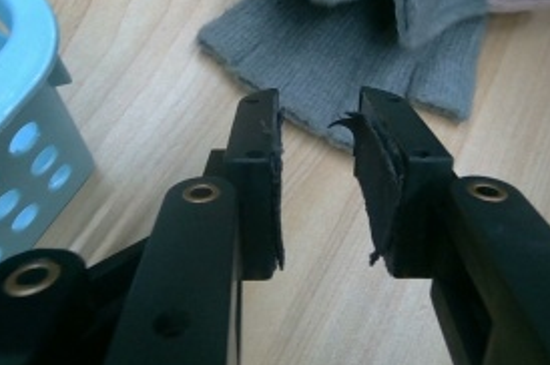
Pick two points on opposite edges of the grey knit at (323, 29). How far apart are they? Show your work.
True size ≈ 13.1 cm
Edges: (204, 44), (485, 10)
Size in the image = √((485 − 204)² + (44 − 10)²) = 283 px
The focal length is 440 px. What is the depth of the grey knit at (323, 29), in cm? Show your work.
Distance = focal length × true size / size in the image = 440 × 13.1 / 283 = 20.4 cm
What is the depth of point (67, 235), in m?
0.15
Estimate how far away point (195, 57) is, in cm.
18.6
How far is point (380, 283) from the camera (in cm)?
15.7
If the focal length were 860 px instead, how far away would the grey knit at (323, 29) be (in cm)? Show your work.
Distance = focal length × true size / size in the image = 860 × 13.1 / 283 = 39.8 cm
